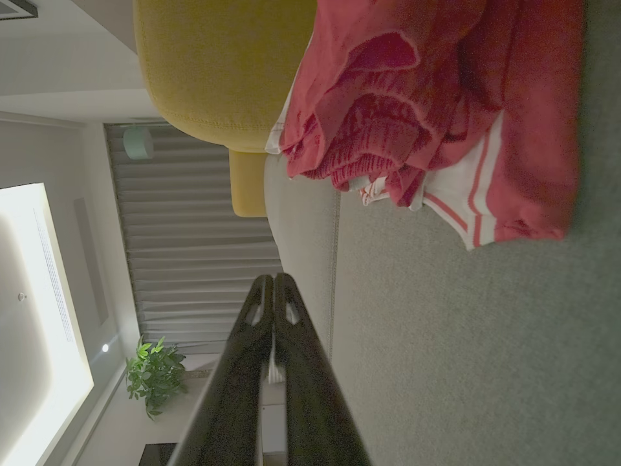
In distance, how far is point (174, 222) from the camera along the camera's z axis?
3.790 meters

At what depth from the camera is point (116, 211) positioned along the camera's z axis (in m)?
3.590

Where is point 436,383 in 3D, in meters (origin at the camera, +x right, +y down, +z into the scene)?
(0.079, 0.095, 0.202)

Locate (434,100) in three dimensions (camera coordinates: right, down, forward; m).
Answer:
(0.048, -0.051, 0.134)

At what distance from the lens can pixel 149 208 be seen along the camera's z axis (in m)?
3.702

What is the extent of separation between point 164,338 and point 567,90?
187.32 inches

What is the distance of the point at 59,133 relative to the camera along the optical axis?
297.4 centimetres

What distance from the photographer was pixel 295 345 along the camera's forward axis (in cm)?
7.2

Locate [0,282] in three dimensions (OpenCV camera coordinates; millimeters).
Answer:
(-2302, 356, 2040)

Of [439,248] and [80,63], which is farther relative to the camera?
[80,63]

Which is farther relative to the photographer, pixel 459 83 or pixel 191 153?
pixel 191 153

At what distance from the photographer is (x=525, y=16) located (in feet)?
0.429

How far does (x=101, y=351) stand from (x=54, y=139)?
2.463 m

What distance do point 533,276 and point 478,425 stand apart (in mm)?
88

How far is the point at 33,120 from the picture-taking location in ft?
8.225

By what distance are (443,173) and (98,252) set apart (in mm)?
4326

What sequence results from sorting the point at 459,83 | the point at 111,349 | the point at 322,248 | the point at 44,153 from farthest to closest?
the point at 111,349, the point at 44,153, the point at 322,248, the point at 459,83

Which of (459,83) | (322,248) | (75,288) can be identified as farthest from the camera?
(75,288)

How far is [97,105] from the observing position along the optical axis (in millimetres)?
2181

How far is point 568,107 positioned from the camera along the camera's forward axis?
12.1cm

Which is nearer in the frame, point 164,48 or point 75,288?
point 164,48

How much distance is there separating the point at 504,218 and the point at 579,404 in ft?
0.251
